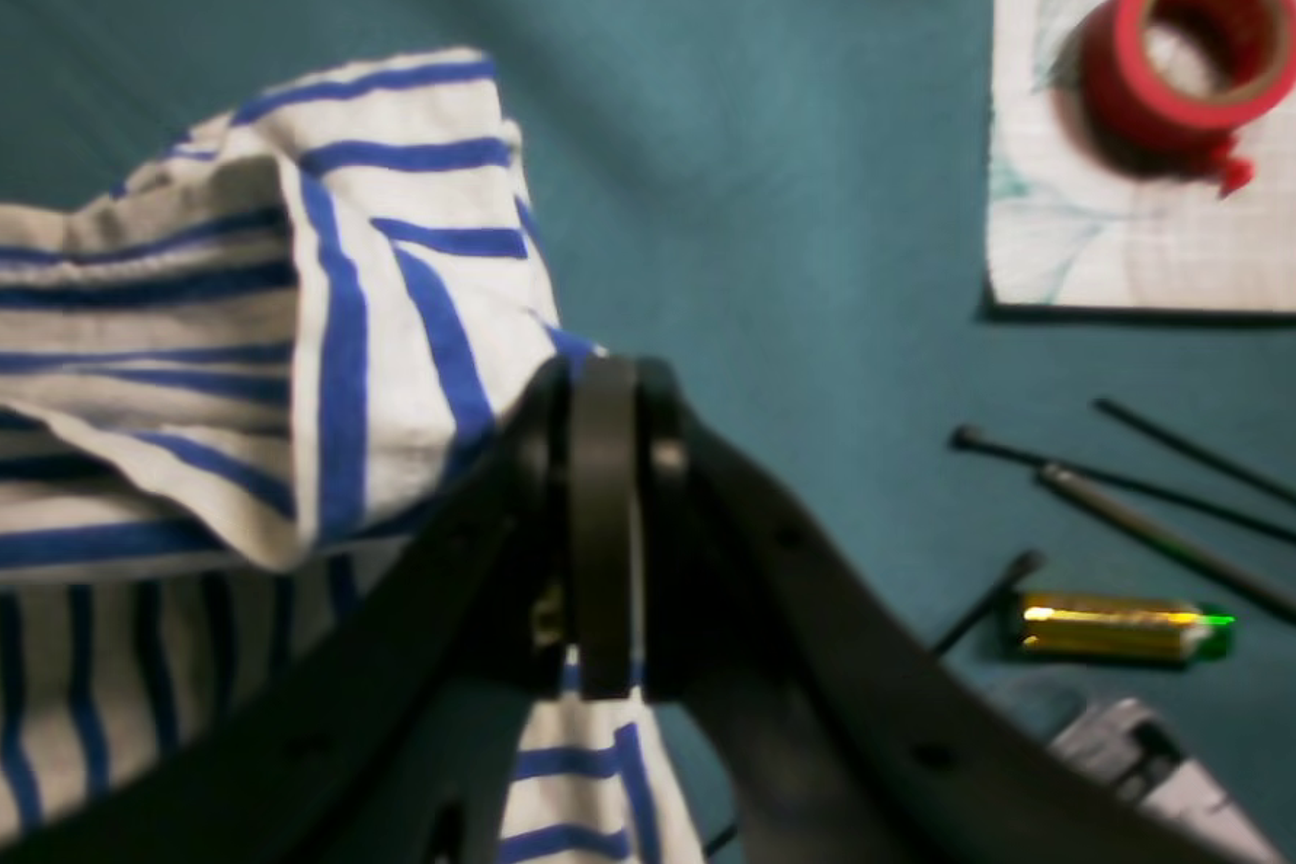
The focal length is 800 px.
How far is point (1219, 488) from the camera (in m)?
0.202
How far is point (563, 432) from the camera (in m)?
0.100
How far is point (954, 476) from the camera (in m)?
0.202
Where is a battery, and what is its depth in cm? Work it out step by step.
Location: (1064, 626)
Endpoints: (1008, 621), (1232, 635)
Apparent span = √((1232 − 1008)² + (635 − 621)²) = 224 px
Real span ≈ 5.2 cm
Distance from the camera = focal length × real span ÷ apparent span = 800 × 5.2 ÷ 224 = 18.6 cm
